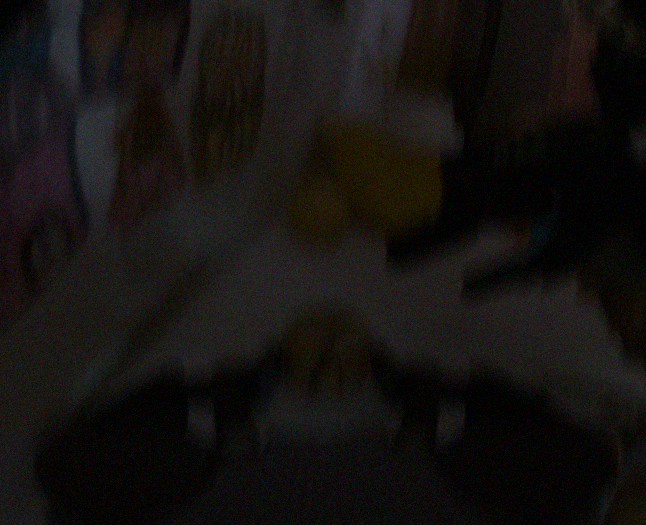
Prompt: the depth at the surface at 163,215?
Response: 4.9 inches.

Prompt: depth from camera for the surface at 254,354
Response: 6.5 inches.

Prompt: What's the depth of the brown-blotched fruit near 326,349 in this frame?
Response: 5.5 inches.

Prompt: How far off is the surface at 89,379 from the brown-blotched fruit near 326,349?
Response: 4.8 inches.

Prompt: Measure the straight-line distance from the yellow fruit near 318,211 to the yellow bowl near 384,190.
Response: 2.8 inches.

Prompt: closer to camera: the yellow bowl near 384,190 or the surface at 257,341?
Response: The surface at 257,341.

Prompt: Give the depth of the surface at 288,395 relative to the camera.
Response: 5.9 inches.

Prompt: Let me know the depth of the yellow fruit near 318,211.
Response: 10.2 inches.

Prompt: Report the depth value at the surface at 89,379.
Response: 4.3 inches.

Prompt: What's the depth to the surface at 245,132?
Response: 6.9 inches.

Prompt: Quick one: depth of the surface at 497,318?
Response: 9.6 inches.

